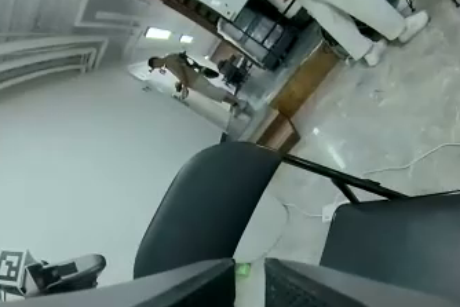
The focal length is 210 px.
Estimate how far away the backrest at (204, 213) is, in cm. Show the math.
Actual size ~ 18.0 cm
Edges: (166, 194), (241, 232)
Size in the image = sqrt((241 - 166)**2 + (232 - 194)**2) = 84 px
Depth = focal length * actual size / size in the image = 210 * 18.0 / 84 = 45.0 cm
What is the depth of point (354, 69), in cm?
156.2
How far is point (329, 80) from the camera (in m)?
1.880
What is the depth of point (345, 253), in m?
0.429
